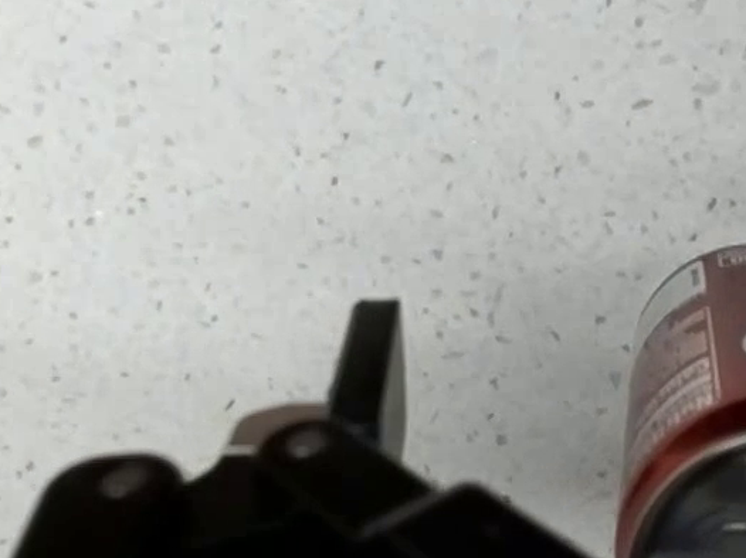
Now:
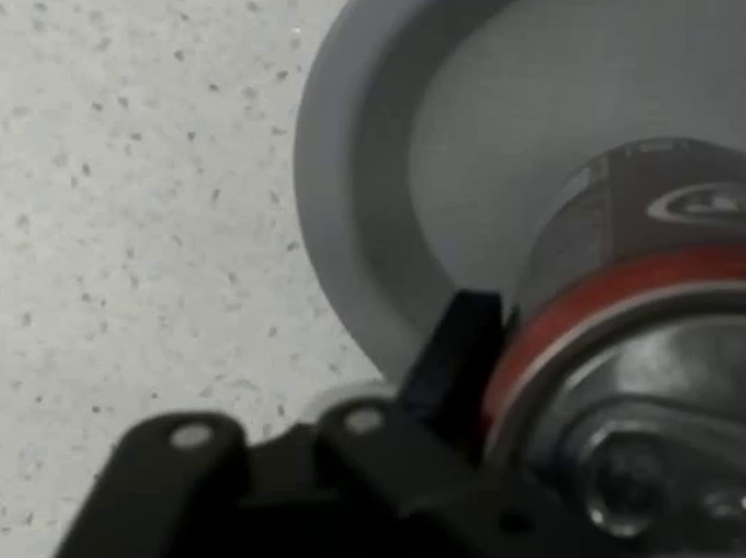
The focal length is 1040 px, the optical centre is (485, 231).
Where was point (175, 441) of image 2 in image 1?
on the gripper
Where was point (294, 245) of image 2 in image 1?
out of view
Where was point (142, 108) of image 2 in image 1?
out of view
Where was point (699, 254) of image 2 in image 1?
moved
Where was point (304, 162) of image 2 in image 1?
out of view
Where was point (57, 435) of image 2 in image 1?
out of view
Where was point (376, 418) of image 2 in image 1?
on the gripper
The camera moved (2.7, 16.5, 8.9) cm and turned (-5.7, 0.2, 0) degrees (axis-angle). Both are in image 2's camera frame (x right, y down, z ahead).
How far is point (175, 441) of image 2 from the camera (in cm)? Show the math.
Match in image 1: it moves with the camera, so can't triangulate
Estimated depth ≈ 11.3 cm
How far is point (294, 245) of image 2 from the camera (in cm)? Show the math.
Match in image 1: out of view, so can't triangulate
Estimated depth ≈ 21.9 cm
